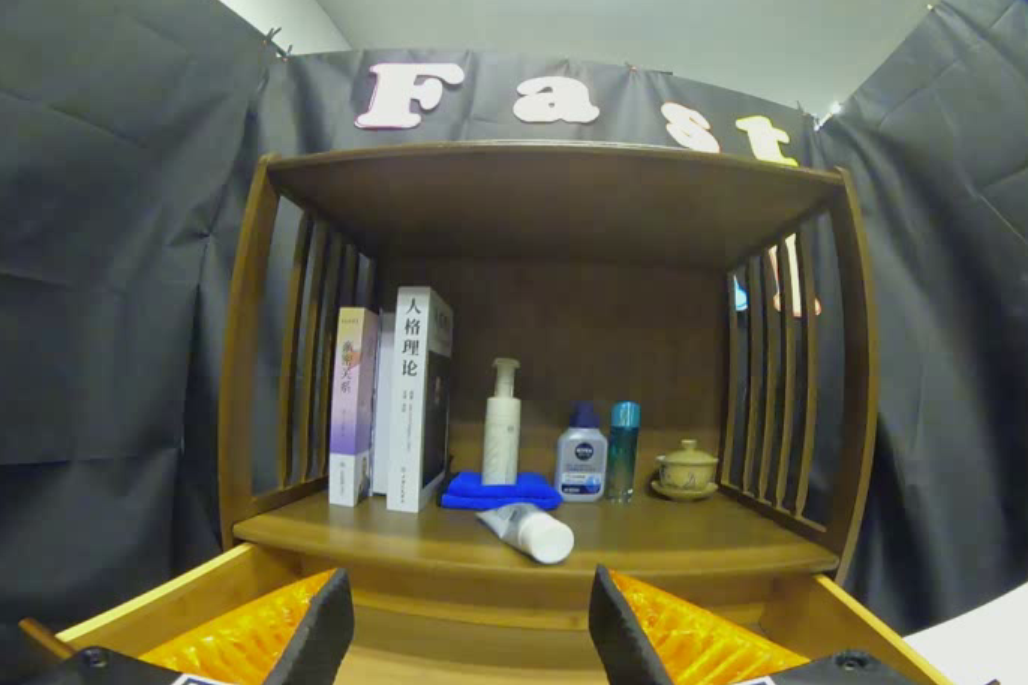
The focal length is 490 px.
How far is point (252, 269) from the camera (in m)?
0.401
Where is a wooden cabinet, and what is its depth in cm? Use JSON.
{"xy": [547, 200], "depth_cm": 48.4}
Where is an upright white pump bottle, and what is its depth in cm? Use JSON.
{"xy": [501, 421], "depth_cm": 59.8}
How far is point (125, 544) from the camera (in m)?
0.676
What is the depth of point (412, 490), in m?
0.507
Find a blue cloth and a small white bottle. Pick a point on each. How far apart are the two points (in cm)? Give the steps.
Blue cloth: pixel (466, 492), depth ≈ 53.6 cm
Small white bottle: pixel (580, 456), depth ≈ 58.0 cm
Difference across the image ≈ 14.1 cm
Depth difference = 58.0 − 53.6 = 4.4 cm
Distance = √(difference across the image² + depth difference²) = √(14.1² + 4.4²) = 14.8 cm
